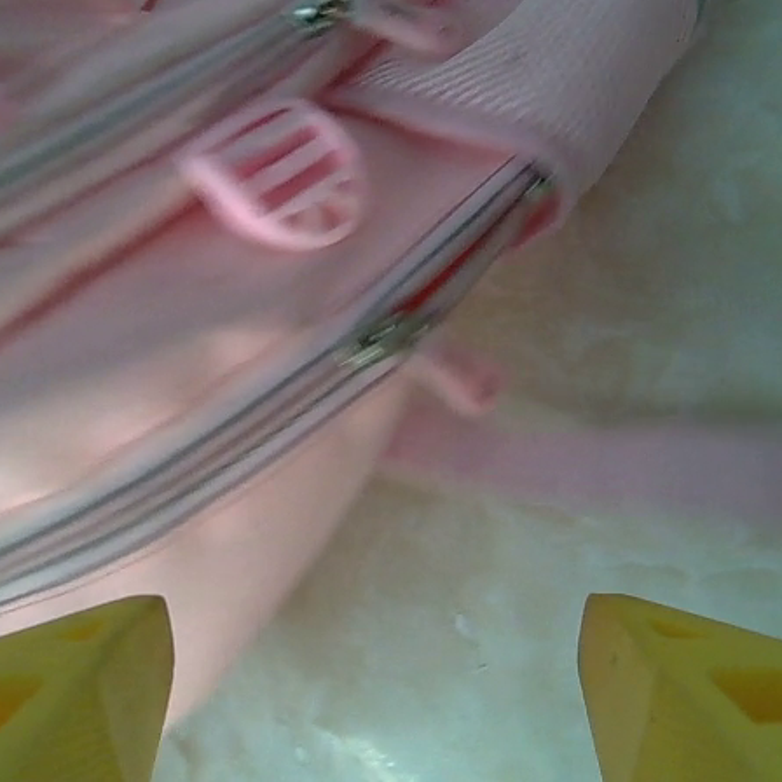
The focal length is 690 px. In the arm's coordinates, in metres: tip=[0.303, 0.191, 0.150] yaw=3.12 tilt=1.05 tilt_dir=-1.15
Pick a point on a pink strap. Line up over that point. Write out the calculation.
Pink strap: at (651, 470)
Going straight down, the gripper lands at: (662, 663)
Error right in the picture ≈ 0.008 m
Error up in the picture ≈ 0.055 m
Picture right, in the arm's axes = (cos(yaw), sin(yaw)) = (cos(3.12), sin(3.12)) = (-1.000, 0.022)
Picture up, in the arm's axes = (-sin(yaw), cos(yaw)) = (-0.022, -1.000)
Move = error right * picture right + error up * picture up = 0.008 * (-1.000, 0.022) + 0.055 * (-0.022, -1.000) = (-0.009, -0.055) m
Target = tip + move = (0.303, 0.191) + (-0.009, -0.055) = (0.294, 0.136) m
Distance to move = sqrt((-0.009)^2 + (-0.055)^2) = 0.056 m
Lined up already (within 0.02 m)? 0.056 >= 0.02, so no
